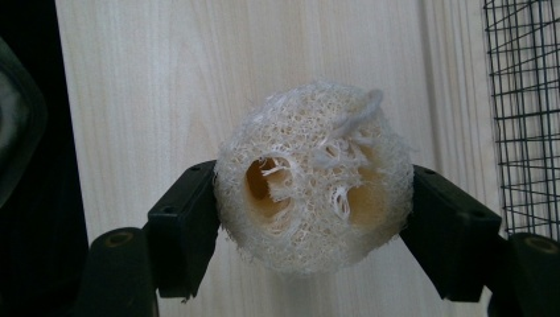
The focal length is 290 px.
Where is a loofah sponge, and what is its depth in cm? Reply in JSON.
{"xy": [313, 184], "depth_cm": 8.0}
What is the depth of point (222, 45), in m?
0.17
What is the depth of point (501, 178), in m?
0.17
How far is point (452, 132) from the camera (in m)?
0.17
